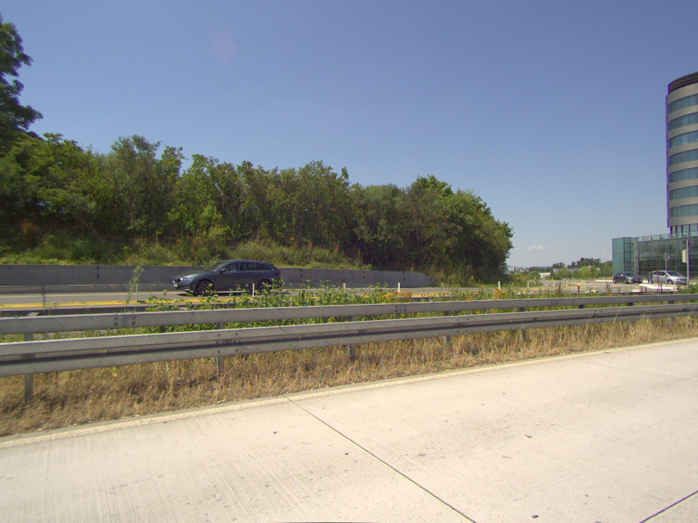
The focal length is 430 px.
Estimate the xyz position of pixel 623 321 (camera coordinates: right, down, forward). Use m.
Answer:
(6.22, 1.33, 10.04)

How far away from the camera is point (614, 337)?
30.1 ft

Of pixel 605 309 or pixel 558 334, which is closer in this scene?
pixel 558 334

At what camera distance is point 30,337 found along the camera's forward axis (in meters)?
5.04

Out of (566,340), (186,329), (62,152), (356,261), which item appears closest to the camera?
(186,329)

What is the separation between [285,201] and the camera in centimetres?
2809

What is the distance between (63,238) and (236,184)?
952cm

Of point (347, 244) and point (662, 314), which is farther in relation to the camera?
point (347, 244)

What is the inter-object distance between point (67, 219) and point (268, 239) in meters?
10.2

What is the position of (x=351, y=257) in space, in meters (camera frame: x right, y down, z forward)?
(0.16, -0.25, 28.47)

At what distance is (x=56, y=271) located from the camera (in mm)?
16787

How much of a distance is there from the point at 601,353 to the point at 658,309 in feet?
15.2

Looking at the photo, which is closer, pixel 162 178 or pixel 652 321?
pixel 652 321

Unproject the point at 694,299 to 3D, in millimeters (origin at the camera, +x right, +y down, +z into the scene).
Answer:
(9243, 972, 11911)

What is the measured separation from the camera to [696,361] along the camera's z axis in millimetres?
7255

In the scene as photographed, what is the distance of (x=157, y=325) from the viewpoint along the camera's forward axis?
573cm

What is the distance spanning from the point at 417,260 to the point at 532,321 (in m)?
27.5

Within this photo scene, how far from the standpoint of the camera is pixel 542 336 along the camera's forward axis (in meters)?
8.64

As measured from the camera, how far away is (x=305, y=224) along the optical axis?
27.9 meters

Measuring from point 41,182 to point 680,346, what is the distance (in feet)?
78.9

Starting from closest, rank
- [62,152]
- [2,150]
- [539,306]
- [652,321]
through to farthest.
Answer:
[539,306], [652,321], [2,150], [62,152]

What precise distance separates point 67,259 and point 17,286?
6.59 ft

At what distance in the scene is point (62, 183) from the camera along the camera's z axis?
1835cm
